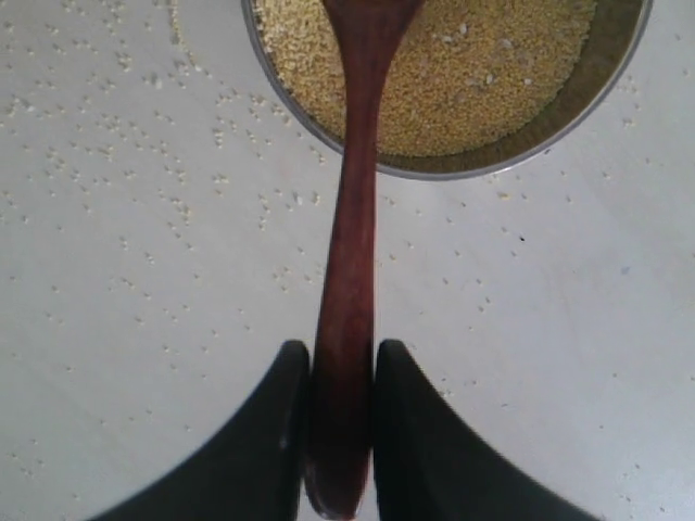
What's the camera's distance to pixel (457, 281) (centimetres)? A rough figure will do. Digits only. 27
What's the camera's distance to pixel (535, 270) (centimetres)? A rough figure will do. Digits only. 28
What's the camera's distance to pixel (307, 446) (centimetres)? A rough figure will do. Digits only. 10
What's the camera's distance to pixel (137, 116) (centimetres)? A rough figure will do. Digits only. 25
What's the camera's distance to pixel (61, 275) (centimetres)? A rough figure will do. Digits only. 26
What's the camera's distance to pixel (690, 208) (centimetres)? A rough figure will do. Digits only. 27
